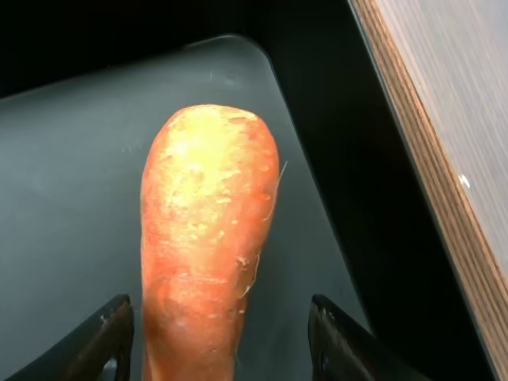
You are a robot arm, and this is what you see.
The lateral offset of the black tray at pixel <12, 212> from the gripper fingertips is 2.8 in left.
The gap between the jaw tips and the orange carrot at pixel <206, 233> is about 1.0 in.
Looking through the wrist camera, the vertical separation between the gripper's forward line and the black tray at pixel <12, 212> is 0.6 in up.
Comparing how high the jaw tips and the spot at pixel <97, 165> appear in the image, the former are lower.
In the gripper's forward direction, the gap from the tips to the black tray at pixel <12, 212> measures 1.2 in.
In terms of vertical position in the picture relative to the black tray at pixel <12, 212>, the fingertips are further down.
